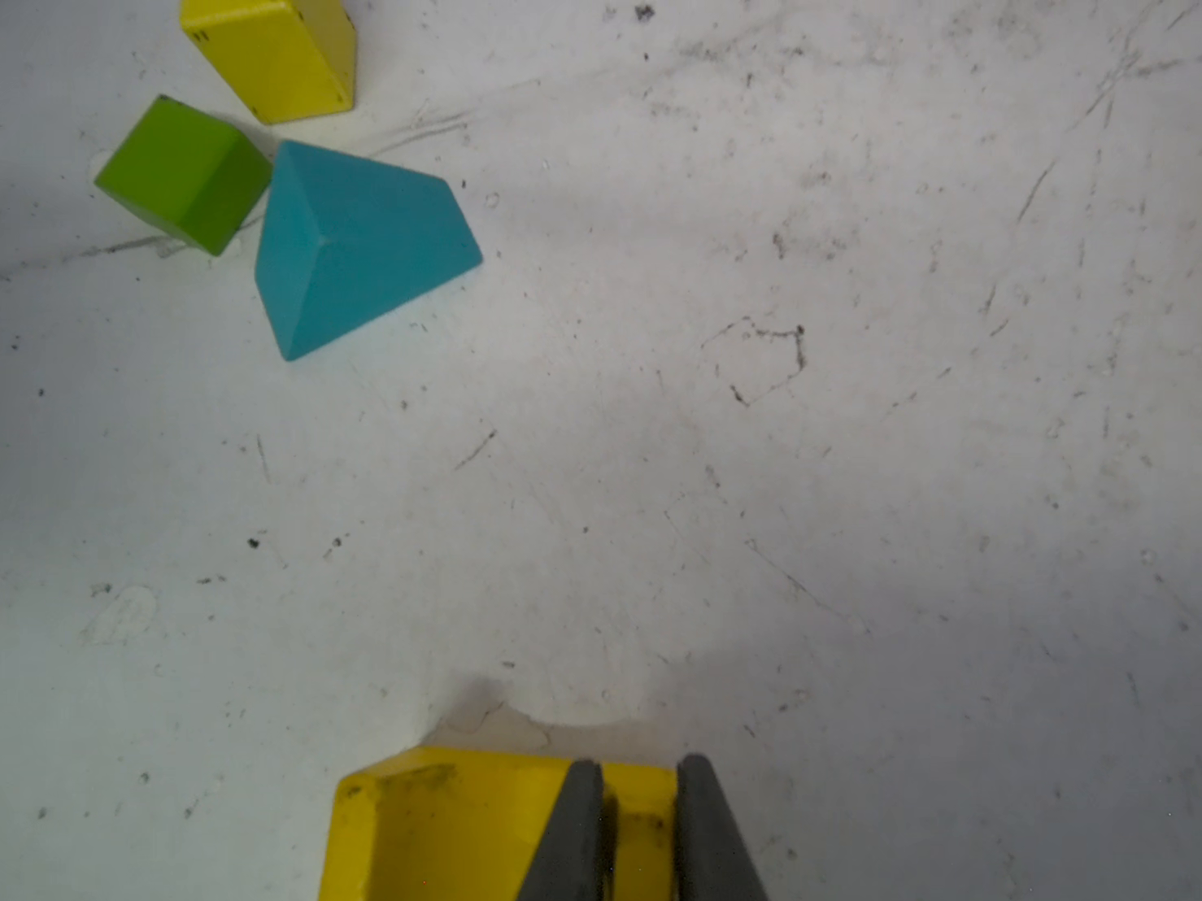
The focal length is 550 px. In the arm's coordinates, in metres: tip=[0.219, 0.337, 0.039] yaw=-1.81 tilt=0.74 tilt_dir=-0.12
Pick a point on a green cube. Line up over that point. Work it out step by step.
Green cube: pixel (185, 171)
Going straight down, the gripper lands at: (628, 785)
Gap right in the image ≈ -0.118 m
Gap up in the image ≈ 0.133 m
Image right, in the arm's axes = (cos(yaw), sin(yaw)) = (cos(-1.81), sin(-1.81)) = (-0.237, -0.972)
Image up, in the arm's axes = (-sin(yaw), cos(yaw)) = (0.972, -0.237)
Move = gap right × image right + gap up × image up = -0.118 × (-0.237, -0.972) + 0.133 × (0.972, -0.237) = (0.157, 0.083) m
New position = tip + move = (0.219, 0.337) + (0.157, 0.083) = (0.376, 0.420) m
Distance to move = √(0.157² + 0.083²) = 0.178 m
Lined up already (within 0.02 m)? 0.178 ≥ 0.02, so no
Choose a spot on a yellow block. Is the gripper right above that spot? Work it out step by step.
Yellow block: pixel (278, 45)
Going straight down, the gripper lands at: (628, 785)
Gap right in the image ≈ -0.092 m
Gap up in the image ≈ 0.163 m
Image right, in the arm's axes = (cos(yaw), sin(yaw)) = (cos(-1.81), sin(-1.81)) = (-0.237, -0.972)
Image up, in the arm's axes = (-sin(yaw), cos(yaw)) = (0.972, -0.237)
Move = gap right × image right + gap up × image up = -0.092 × (-0.237, -0.972) + 0.163 × (0.972, -0.237) = (0.180, 0.051) m
New position = tip + move = (0.219, 0.337) + (0.180, 0.051) = (0.399, 0.388) m
Distance to move = √(0.180² + 0.051²) = 0.187 m
Lined up (within 0.02 m)? 0.187 ≥ 0.02, so no
